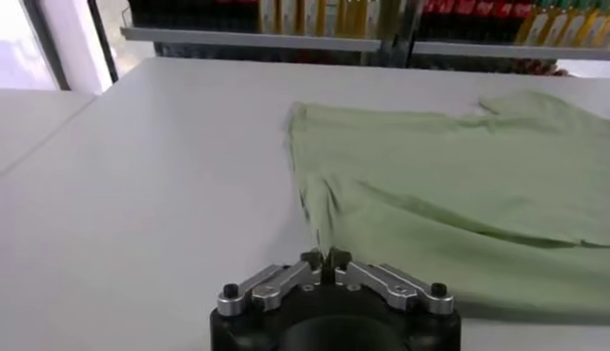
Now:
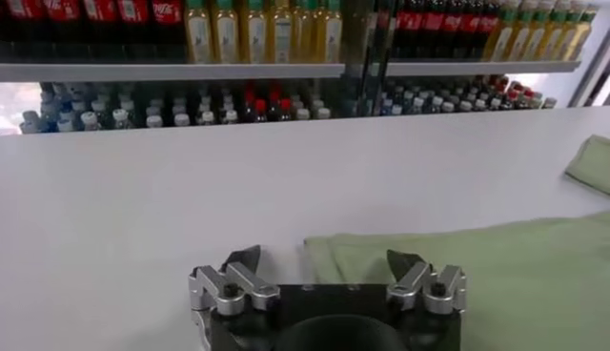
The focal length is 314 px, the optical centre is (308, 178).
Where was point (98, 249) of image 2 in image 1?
[202, 96]
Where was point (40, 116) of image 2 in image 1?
hidden
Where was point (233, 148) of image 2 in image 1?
[271, 70]
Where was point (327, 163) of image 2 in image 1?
[322, 81]
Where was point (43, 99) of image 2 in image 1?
[156, 54]
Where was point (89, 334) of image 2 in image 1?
[199, 115]
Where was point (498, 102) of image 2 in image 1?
hidden
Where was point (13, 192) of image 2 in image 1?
[166, 75]
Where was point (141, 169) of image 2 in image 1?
[222, 73]
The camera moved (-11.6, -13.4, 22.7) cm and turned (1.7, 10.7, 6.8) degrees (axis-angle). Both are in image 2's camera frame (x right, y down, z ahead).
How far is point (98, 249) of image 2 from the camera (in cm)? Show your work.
Match in image 1: (202, 96)
Lens distortion: small
Without the rotation = (202, 96) rotated by (-1.7, -10.7, -6.8) degrees = (123, 117)
Shift in y = 117 - 249 = -132 px
Pixels from centre = 117 - 178 = -61 px
Depth = (focal length * move down - pixels from centre * move ahead) / shift = (314 * (-13.4) - (-61) * 22.7) / (-132) = (-4207.6 - (-1384.7)) / (-132) = -2822.9 / (-132) = 21.4 cm
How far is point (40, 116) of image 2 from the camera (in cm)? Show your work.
Match in image 1: hidden, so can't triangulate
Estimated depth ≈ 80.8 cm
